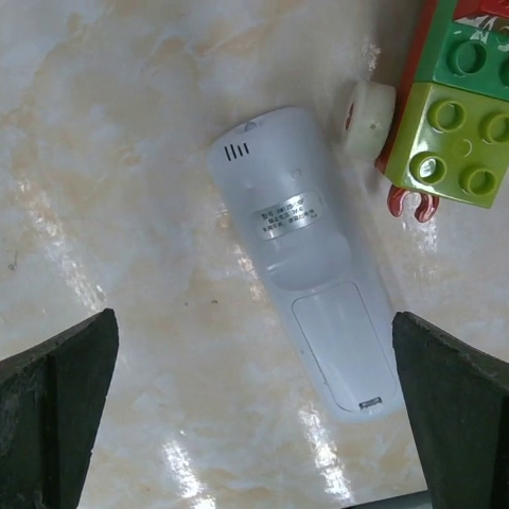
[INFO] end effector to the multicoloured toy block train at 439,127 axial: 3.4 cm.
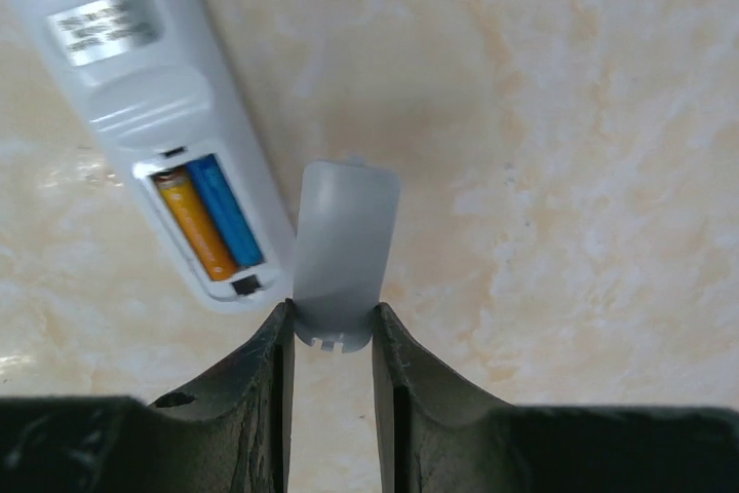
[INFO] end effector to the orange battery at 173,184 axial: 2.2 cm.
